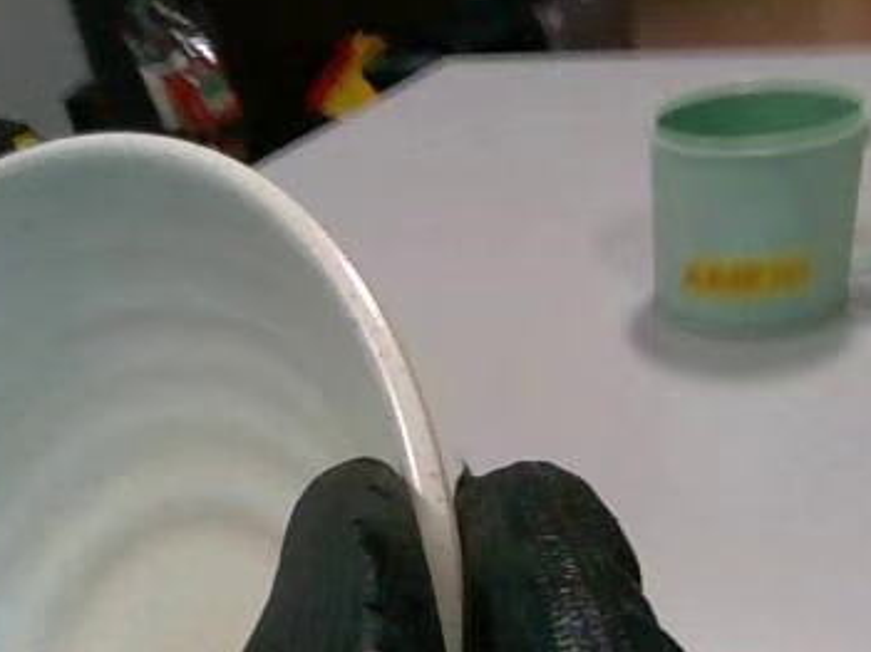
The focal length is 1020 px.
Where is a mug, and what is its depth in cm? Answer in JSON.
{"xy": [723, 231], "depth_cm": 36.4}
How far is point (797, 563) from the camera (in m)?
0.289
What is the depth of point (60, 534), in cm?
17.0
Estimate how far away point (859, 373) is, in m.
0.361
